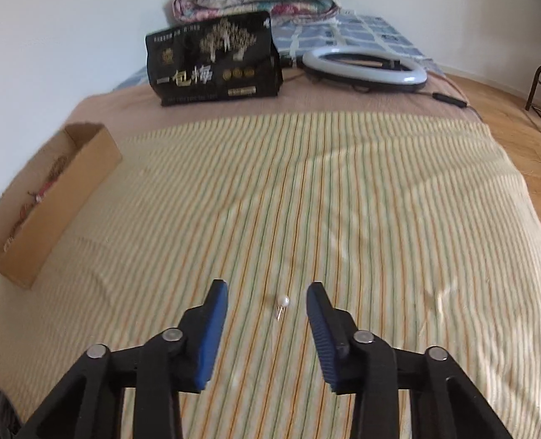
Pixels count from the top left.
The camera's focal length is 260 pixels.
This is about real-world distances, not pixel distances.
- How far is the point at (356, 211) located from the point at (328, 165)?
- About 6.5 centimetres, straight-line.
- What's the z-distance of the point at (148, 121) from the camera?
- Depth: 40.8 centimetres.
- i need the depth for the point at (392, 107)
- I'd estimate 33.9 centimetres.
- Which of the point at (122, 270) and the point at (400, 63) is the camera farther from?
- The point at (400, 63).
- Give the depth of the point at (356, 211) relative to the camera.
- The depth is 22.7 centimetres.
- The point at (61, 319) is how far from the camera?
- Around 19.0 centimetres.
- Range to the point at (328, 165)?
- The camera is 26.5 centimetres from the point at (328, 165).
